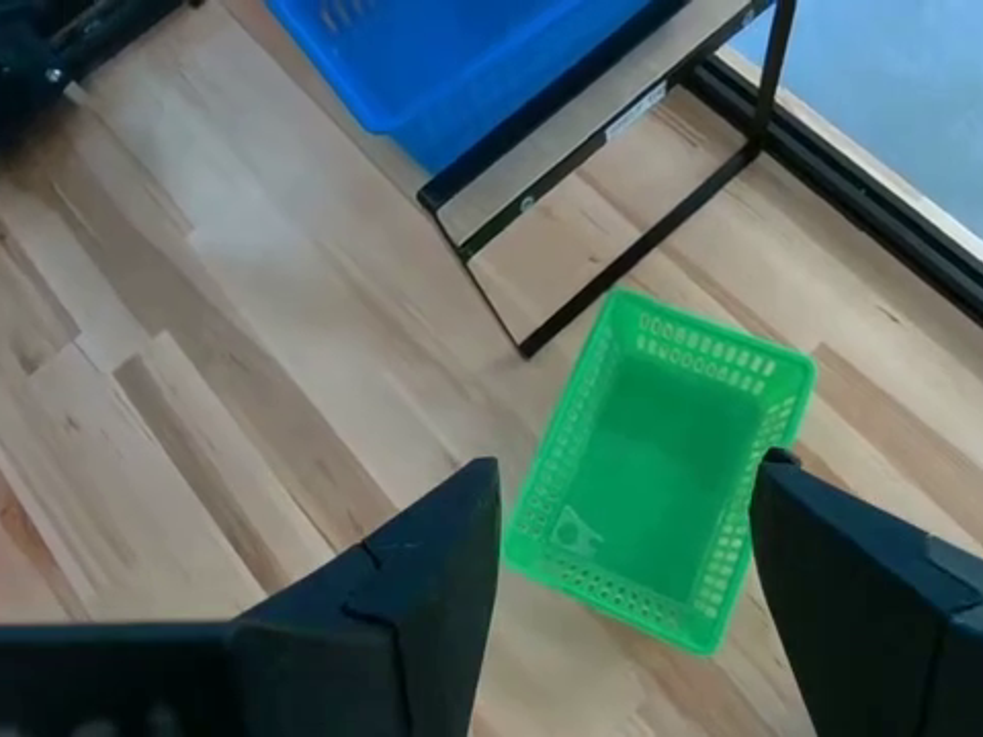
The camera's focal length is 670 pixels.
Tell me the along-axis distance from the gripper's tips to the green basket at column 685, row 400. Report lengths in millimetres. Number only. 263
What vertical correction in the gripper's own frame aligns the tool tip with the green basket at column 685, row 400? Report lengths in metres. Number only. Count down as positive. 0.098
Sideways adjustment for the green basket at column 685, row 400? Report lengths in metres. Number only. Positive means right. 0.057
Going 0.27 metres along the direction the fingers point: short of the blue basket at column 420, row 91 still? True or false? false
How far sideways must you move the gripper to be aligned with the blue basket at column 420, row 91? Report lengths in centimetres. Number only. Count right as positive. -5.8
